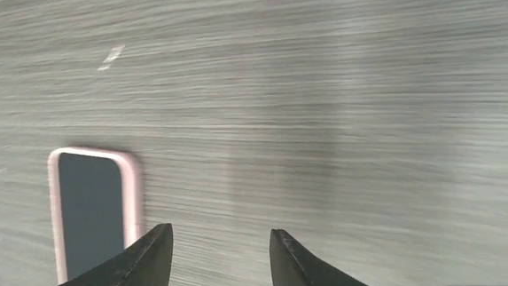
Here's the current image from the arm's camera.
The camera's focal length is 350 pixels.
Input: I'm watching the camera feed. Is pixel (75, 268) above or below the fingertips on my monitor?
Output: below
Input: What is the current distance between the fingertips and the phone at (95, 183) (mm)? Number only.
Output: 131
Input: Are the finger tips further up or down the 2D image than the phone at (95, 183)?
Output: down
